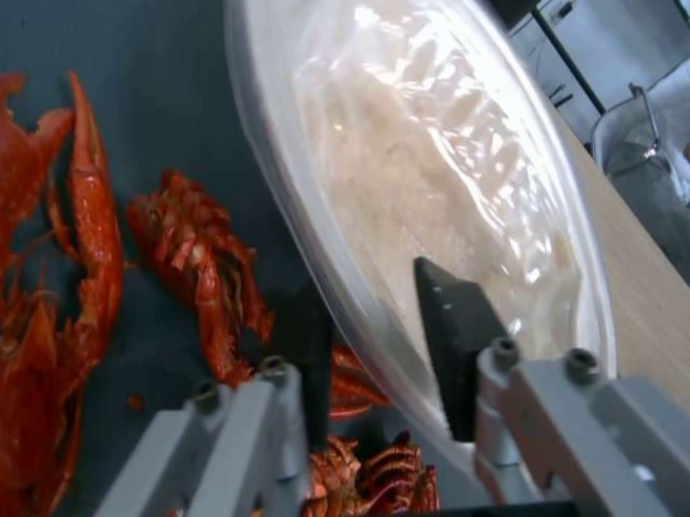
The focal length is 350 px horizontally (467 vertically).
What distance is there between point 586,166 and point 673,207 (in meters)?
1.340

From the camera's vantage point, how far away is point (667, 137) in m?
1.344

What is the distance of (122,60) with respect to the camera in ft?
0.505

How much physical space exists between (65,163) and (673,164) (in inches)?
72.09

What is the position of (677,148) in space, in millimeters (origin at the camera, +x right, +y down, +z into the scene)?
(1276, -321, 1318)

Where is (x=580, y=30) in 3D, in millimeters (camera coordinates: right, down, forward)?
(1403, -1029, 2045)

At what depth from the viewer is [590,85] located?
220.8cm

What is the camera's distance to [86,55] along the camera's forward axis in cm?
14.5

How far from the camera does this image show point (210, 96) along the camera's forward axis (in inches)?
6.89

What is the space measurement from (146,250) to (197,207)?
0.025 metres

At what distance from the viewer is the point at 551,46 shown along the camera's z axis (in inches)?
84.54

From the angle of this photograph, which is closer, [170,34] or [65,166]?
[65,166]

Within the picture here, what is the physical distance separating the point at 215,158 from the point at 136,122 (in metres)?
0.034

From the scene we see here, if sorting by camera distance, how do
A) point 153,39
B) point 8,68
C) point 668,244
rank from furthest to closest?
point 668,244
point 153,39
point 8,68

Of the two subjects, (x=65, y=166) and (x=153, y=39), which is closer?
(x=65, y=166)

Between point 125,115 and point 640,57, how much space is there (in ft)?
9.051

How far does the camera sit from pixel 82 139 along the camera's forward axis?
0.434 ft

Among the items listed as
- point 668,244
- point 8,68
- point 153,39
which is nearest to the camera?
point 8,68

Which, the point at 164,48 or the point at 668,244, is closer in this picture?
the point at 164,48

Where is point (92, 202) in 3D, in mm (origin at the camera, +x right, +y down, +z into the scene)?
(-94, -16, 128)

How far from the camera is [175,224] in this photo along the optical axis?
0.144 m

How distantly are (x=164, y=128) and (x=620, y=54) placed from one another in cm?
271.0

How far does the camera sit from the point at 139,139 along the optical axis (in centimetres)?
15.0
